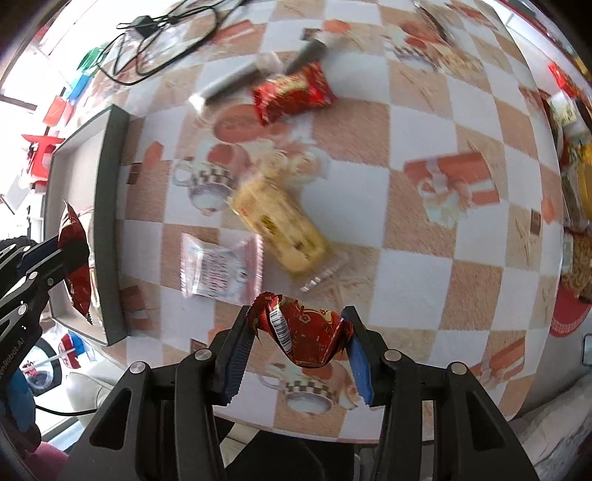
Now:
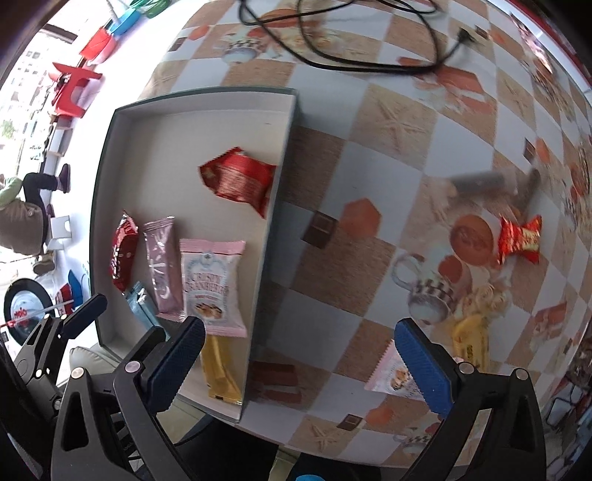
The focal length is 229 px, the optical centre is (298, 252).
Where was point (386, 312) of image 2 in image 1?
[176, 212]
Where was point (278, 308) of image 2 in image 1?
[121, 237]
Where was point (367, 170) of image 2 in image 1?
[155, 124]
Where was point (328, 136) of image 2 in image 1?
[139, 118]
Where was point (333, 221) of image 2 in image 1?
[139, 164]
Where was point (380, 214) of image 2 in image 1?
[162, 145]
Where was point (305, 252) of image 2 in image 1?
[128, 190]
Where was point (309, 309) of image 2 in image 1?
[134, 229]
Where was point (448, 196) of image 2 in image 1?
[207, 107]
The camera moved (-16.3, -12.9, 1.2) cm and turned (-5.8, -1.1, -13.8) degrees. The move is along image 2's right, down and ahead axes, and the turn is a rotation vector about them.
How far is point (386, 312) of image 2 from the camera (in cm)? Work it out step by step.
Same point in image 1: (176, 212)
Lens distortion: too large to triangulate
Depth ≈ 16.8 cm
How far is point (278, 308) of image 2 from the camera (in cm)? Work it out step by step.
Same point in image 1: (121, 237)
Lens distortion: too large to triangulate
Depth ≈ 18.4 cm
